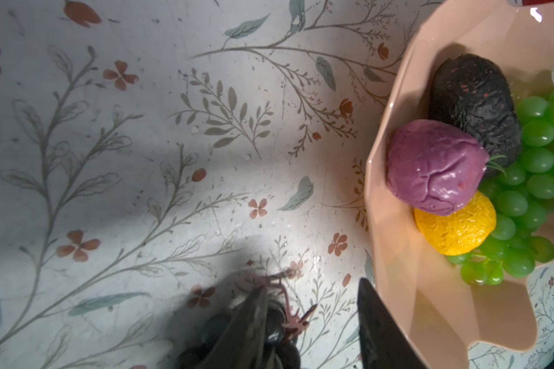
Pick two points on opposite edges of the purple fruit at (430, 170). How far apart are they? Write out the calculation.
Physical size ≈ 5.0 cm
Endpoints: (413, 206), (452, 126)
Size in pixels = √((452 - 413)² + (206 - 126)²) = 89 px
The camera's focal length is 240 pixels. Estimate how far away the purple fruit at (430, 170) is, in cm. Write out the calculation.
Distance from the camera = focal length × physical size / size in pixels = 240 × 5.0 / 89 = 13.5 cm
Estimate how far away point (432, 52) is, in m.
0.165
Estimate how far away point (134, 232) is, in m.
0.119
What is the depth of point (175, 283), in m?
0.129
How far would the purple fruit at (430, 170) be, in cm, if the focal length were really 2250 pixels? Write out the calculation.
Distance from the camera = focal length × physical size / size in pixels = 2250 × 5.0 / 89 = 126.4 cm
